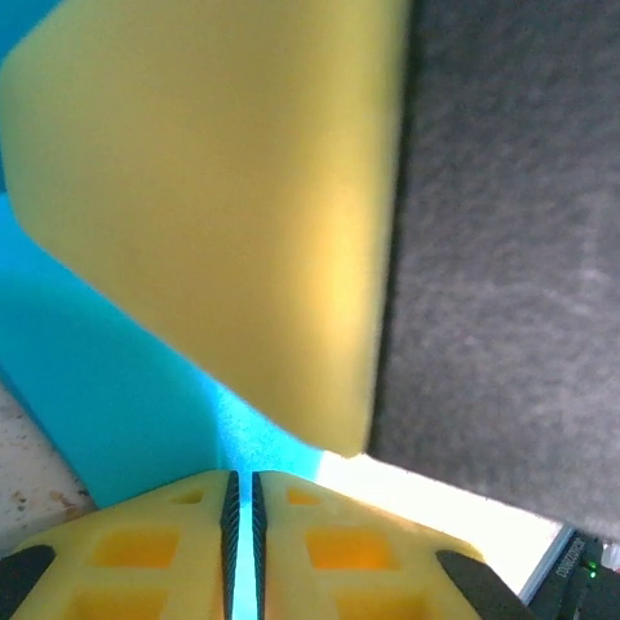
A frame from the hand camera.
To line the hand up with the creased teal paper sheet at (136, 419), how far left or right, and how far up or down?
0.016 m left, 0.024 m up
